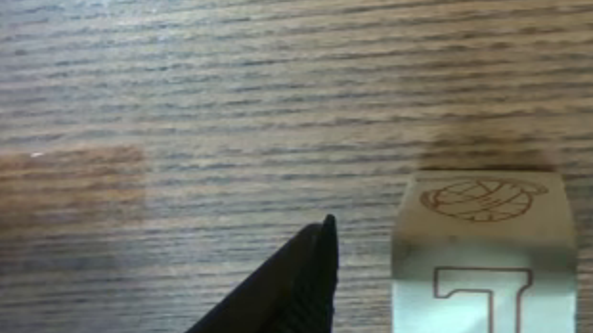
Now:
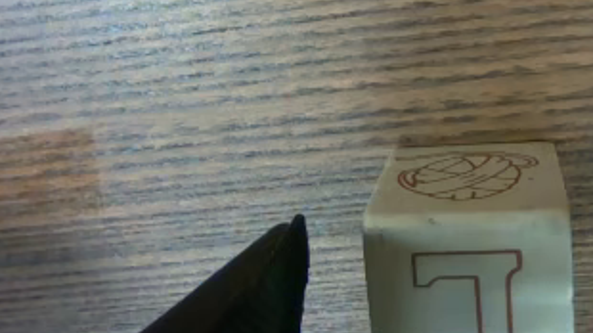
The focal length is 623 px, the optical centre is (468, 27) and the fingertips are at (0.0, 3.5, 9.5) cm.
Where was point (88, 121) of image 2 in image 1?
[140, 139]
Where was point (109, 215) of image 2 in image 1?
[153, 227]
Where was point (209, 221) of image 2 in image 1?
[247, 236]
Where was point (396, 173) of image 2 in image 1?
[419, 193]
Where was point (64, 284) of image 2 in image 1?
[105, 289]
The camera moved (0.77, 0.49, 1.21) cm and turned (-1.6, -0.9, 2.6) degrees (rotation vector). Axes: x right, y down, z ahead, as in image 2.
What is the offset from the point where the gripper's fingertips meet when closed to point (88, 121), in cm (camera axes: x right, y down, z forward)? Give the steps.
Match in image 1: (140, 139)
Lens distortion: small
With the camera's turn undone = (140, 139) rotated by (1.6, 0.9, -2.6) degrees = (159, 135)
Disparity in x = 159 - 88 = 71 px
Pixels from centre = 159 - 468 = -309 px
Depth = (focal length * move right - pixels from centre * move ahead) / disparity = (623 * 0.77 - (-309) * 1.21) / 71 = (479.71 - (-373.89)) / 71 = 853.6 / 71 = 12.0 cm
Right of the camera = (x - centre x) * depth / focal length = (88 - 468) * 12.0 / 623 = -7.3 cm
Down from the camera = (y - centre y) * depth / focal length = (121 - 27) * 12.0 / 623 = 1.8 cm
From the fingertips = (right, down, depth) - fingertips = (-7.3, 1.8, 12.0) - (0.0, 3.5, 9.5) = (-7.3, -1.7, 2.5) cm
Would closing now pinch that exact spot? no
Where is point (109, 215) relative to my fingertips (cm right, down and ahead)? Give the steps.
Match in image 1: (153, 227)
Lens distortion: small
With the camera's turn undone = (153, 227) rotated by (1.6, 0.9, -2.6) degrees = (177, 220)
Disparity in x = 177 - 109 = 68 px
Pixels from centre = 177 - 468 = -291 px
Depth = (focal length * move right - pixels from centre * move ahead) / disparity = (623 * 0.77 - (-291) * 1.21) / 68 = (479.71 - (-352.11)) / 68 = 831.82 / 68 = 12.2 cm
Right of the camera = (x - centre x) * depth / focal length = (109 - 468) * 12.2 / 623 = -7.0 cm
Down from the camera = (y - centre y) * depth / focal length = (215 - 27) * 12.2 / 623 = 3.7 cm
From the fingertips = (right, down, depth) - fingertips = (-7.0, 3.7, 12.2) - (0.0, 3.5, 9.5) = (-7.0, 0.2, 2.7) cm
Would closing now pinch that exact spot? no
